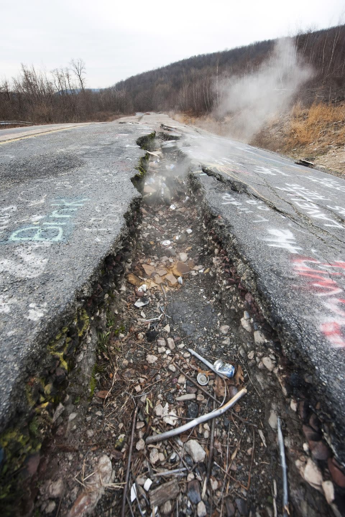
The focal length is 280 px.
From where the picture was taken, the dry stick seen at (197, 420) is about 1.154 m away.
The estimated depth of the spot at (44, 289) from the camera is 1.221 m.
The spot at (97, 406) lies at roughly 1.179 m from the camera.
The spot at (161, 380) appears at a camera distance of 1.308 m.
In camera coordinates, the spot at (42, 298) has a depth of 1.179 m.
